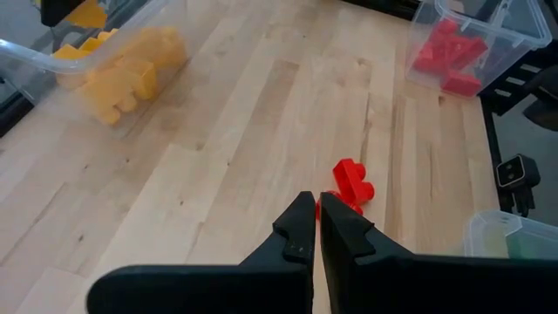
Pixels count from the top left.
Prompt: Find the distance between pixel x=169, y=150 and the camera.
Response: Relative to the camera, pixel x=169, y=150 sits at a depth of 41.1 cm.

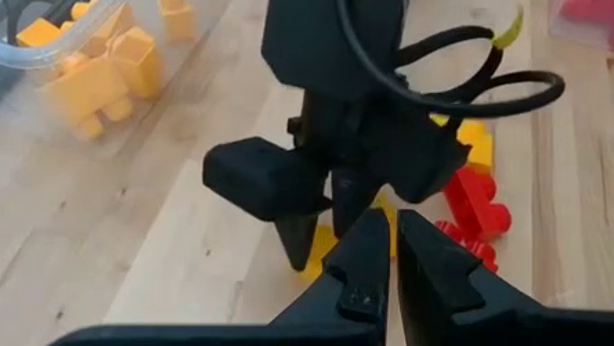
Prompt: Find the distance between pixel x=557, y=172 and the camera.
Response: Relative to the camera, pixel x=557, y=172 sits at a depth of 43.7 cm.

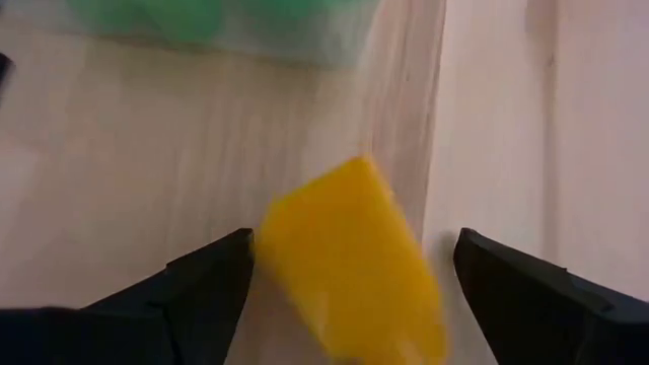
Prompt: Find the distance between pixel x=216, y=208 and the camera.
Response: Relative to the camera, pixel x=216, y=208 sits at a depth of 12.0 cm.

